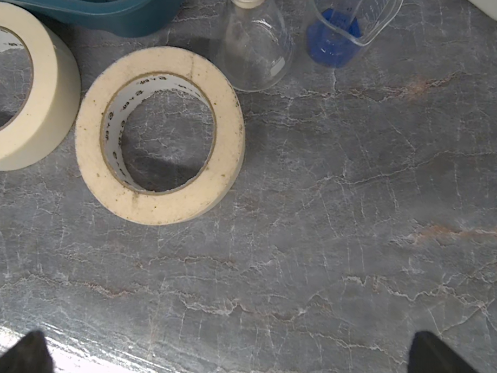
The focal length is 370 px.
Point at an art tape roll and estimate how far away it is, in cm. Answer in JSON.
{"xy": [154, 69], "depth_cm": 26.0}
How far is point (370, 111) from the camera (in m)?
0.28
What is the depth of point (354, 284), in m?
0.26
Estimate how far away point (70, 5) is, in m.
0.23
